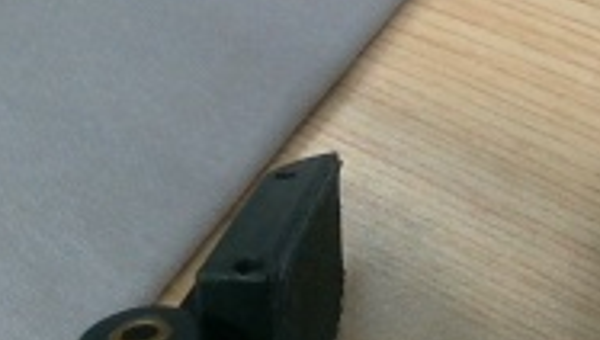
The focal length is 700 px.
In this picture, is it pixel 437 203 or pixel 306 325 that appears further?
pixel 437 203

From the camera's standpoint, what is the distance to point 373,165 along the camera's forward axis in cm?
12.0

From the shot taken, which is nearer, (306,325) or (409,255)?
(306,325)

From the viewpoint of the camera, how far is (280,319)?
0.069 m

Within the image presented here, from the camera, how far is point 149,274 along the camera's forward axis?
0.378 feet

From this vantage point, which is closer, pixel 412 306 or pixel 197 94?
pixel 412 306

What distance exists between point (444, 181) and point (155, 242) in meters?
0.048

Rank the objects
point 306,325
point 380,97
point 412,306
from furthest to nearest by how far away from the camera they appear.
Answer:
point 380,97 → point 412,306 → point 306,325

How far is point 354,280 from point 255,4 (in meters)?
0.062

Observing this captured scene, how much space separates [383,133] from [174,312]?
6.3 centimetres

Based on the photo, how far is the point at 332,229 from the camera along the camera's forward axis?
0.089 metres

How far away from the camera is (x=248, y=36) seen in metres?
0.138

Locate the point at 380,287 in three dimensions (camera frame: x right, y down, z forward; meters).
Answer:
(0.013, 0.018, 0.109)

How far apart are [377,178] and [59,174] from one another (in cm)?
5.4

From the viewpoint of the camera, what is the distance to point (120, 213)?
0.401 feet

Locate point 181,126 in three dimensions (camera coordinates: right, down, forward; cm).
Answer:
(-2.0, -0.8, 12.9)

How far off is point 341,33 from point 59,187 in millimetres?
57

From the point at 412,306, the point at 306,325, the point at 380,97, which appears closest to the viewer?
the point at 306,325

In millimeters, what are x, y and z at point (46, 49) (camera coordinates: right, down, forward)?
(-47, -23, 143)

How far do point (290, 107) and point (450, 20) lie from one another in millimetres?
36

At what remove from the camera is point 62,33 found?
14.5cm

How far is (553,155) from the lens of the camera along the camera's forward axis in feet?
0.380

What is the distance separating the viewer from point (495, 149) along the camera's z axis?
11.8 centimetres
